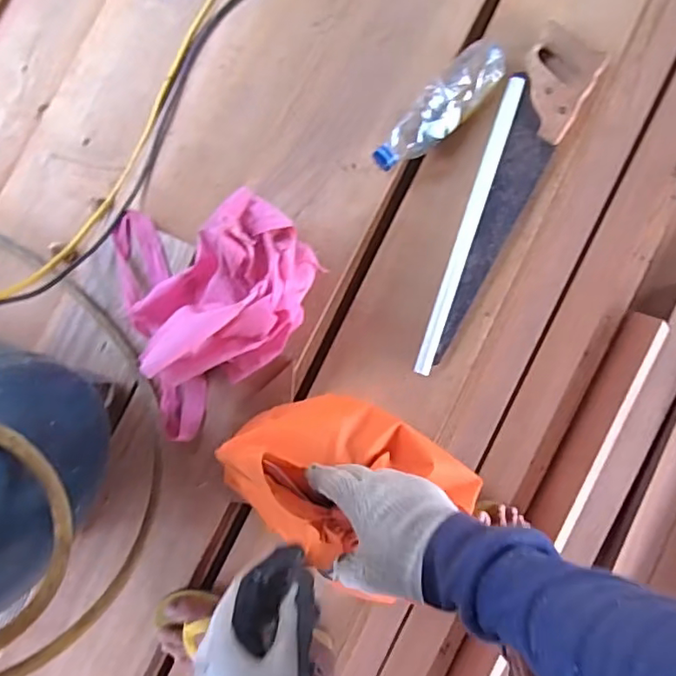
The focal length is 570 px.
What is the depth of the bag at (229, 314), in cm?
74.0
